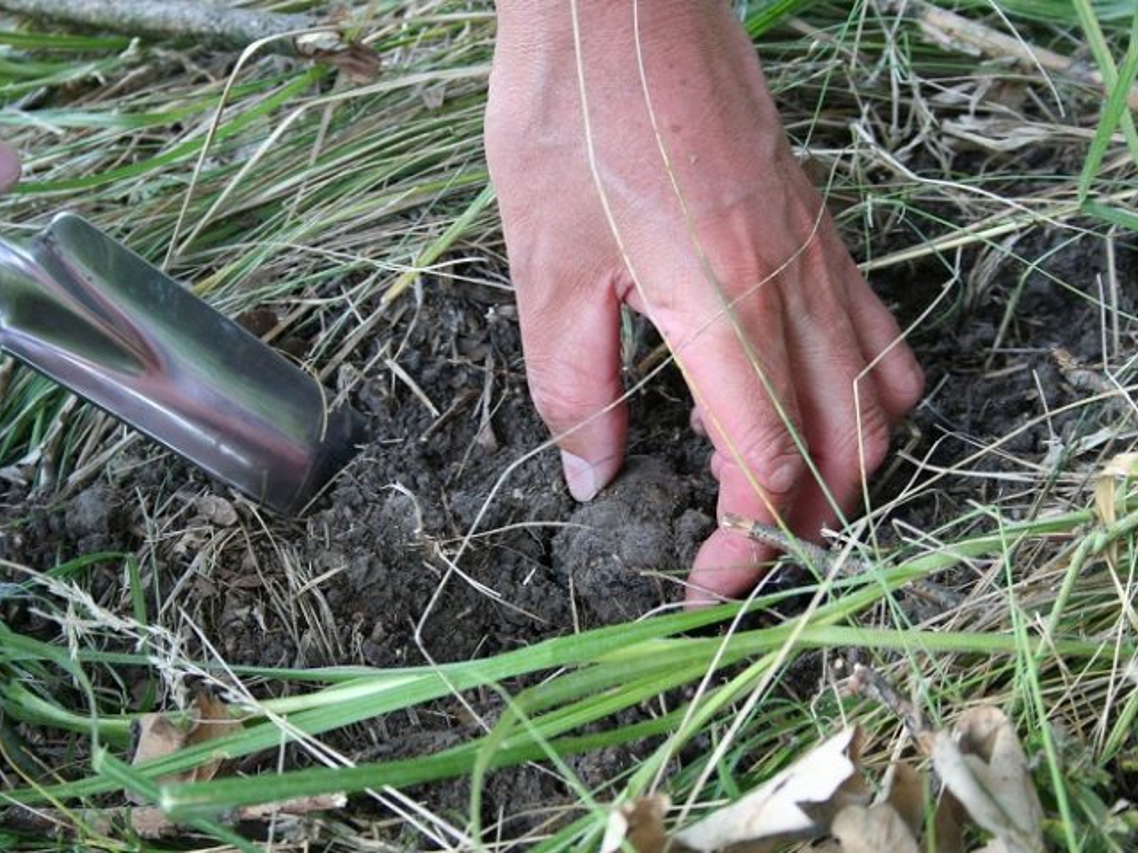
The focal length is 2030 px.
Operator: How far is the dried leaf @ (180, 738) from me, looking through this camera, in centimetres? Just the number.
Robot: 54.1
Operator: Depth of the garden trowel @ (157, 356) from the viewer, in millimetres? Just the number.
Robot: 647
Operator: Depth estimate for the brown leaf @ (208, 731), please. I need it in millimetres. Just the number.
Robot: 545
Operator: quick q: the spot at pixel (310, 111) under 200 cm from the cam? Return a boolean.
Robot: True
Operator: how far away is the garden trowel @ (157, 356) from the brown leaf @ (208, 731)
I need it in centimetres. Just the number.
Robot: 14.9
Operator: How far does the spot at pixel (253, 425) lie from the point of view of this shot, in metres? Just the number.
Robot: 0.638
